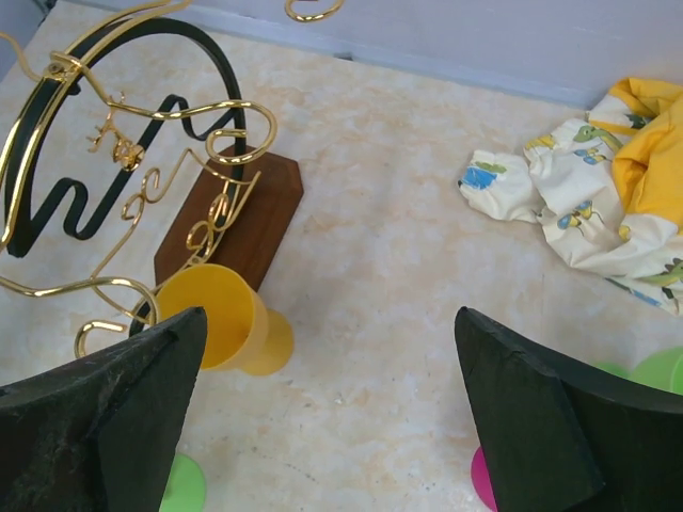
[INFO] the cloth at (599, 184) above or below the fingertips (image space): above
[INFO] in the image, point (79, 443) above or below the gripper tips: below
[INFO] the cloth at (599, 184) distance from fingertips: 39.4 cm
